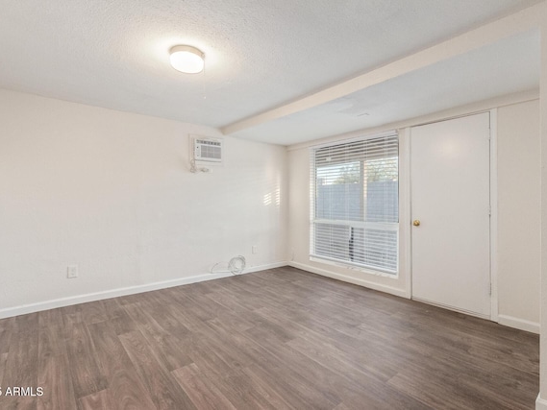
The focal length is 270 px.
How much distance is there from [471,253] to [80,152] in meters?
4.49

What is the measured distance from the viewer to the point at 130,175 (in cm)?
353

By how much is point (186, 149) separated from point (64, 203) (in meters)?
1.58

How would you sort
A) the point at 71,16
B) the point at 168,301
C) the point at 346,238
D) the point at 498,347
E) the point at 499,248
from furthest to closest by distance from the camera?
the point at 346,238, the point at 168,301, the point at 499,248, the point at 498,347, the point at 71,16

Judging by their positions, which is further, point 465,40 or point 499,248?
point 499,248

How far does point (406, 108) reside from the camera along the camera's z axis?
2.90 m

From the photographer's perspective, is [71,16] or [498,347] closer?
[71,16]

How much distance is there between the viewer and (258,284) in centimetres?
392

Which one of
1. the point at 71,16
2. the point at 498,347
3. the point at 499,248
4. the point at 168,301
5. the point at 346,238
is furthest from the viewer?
the point at 346,238

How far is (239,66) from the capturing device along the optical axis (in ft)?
7.50

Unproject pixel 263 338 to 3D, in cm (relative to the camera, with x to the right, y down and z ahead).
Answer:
(-8, 116, 237)

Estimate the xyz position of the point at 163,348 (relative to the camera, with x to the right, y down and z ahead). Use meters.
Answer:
(-0.88, 1.16, 2.22)

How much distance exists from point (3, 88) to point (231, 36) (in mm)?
2606

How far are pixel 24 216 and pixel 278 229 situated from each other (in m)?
3.42

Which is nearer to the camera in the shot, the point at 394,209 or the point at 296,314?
the point at 296,314

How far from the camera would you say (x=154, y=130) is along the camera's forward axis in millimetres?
3712

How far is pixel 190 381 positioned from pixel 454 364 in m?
1.86

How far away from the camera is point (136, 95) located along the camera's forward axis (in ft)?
9.71

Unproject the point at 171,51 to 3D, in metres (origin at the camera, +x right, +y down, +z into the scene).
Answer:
(-0.75, -1.15, 2.05)

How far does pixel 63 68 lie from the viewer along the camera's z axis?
237 cm

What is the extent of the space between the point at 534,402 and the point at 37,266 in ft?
14.2

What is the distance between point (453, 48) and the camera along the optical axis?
1.80m

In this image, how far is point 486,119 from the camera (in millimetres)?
2673
